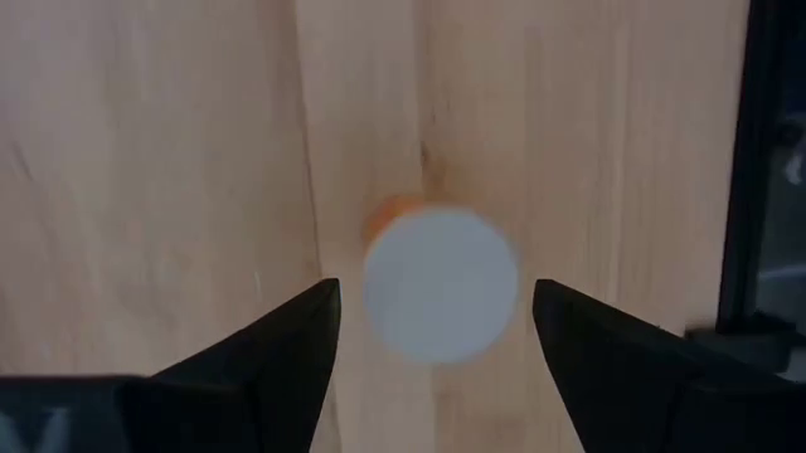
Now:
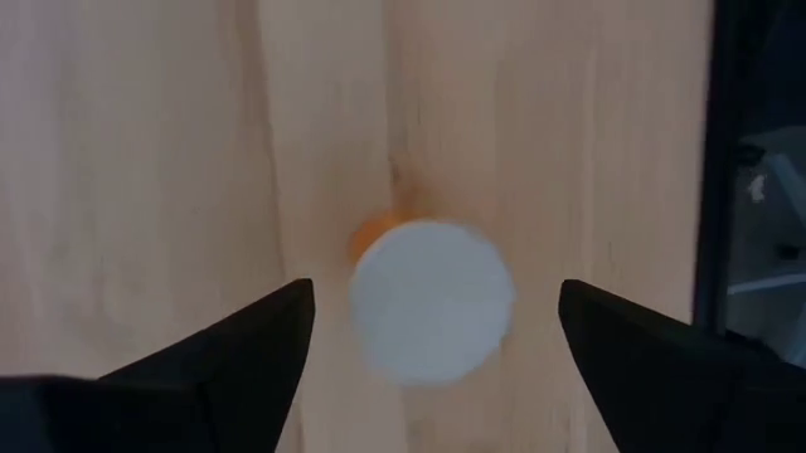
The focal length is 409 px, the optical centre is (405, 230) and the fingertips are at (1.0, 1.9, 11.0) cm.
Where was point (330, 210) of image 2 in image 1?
[361, 190]
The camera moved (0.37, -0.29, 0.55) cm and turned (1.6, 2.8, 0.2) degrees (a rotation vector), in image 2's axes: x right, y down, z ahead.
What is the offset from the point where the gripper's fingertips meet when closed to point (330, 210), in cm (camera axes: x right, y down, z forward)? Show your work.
In image 1: (361, 190)
Lens distortion: small, but there's too little parallax to triangulate reliably
Estimated depth ≈ 16.9 cm
Right of the camera = (x − centre x) × depth ÷ focal length = (330 − 405) × 16.9 ÷ 409 = -3.1 cm
Down from the camera = (y − centre y) × depth ÷ focal length = (210 − 230) × 16.9 ÷ 409 = -0.8 cm
Offset = (right, down, depth) − fingertips = (-3.1, -0.8, 16.9) − (1.0, 1.9, 11.0) = (-4.1, -2.7, 5.9) cm
Between the fingers? no
